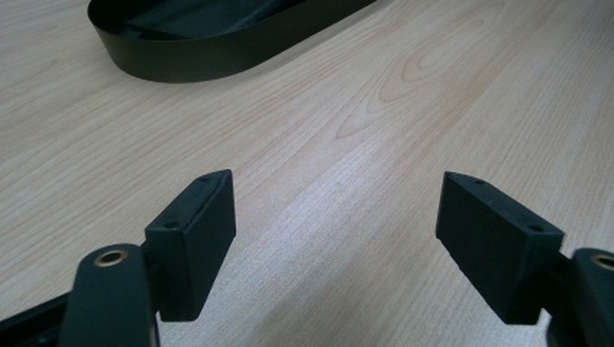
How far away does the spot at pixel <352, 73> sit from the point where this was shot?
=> That's 0.226 m.
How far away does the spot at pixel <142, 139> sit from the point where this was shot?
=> That's 0.186 m.
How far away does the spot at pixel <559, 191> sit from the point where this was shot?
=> That's 0.157 m.
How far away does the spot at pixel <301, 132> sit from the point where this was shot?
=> That's 0.188 m.
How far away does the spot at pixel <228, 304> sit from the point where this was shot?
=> That's 0.124 m.
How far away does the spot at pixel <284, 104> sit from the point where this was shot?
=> That's 0.205 m.
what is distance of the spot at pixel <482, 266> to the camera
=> Around 0.078 m.
